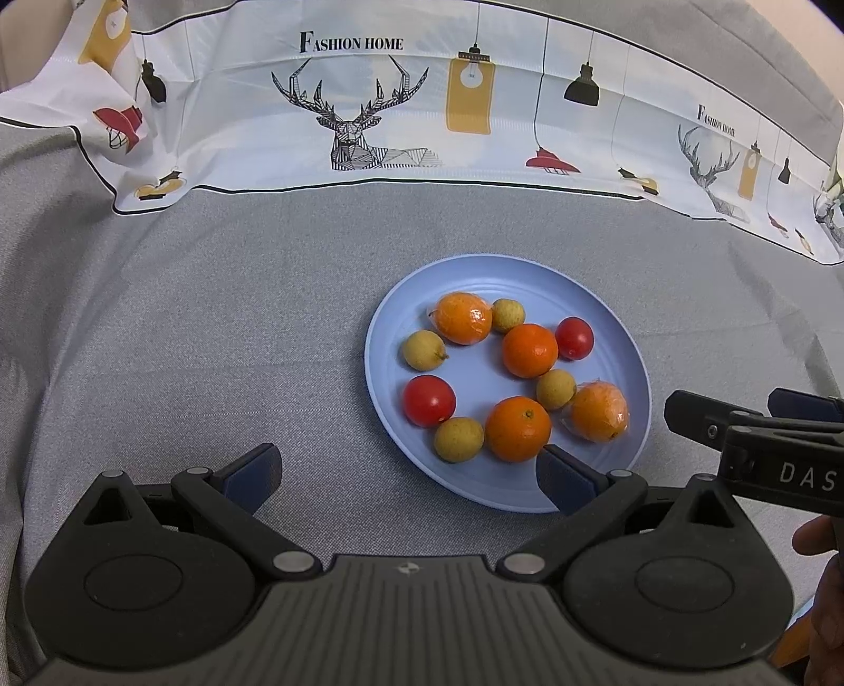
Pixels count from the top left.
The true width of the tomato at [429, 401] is 3 centimeters.
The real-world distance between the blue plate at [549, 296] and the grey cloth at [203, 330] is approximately 27 centimeters.
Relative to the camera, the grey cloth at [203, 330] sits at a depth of 26 centimeters.
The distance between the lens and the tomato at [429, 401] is 23 centimeters.
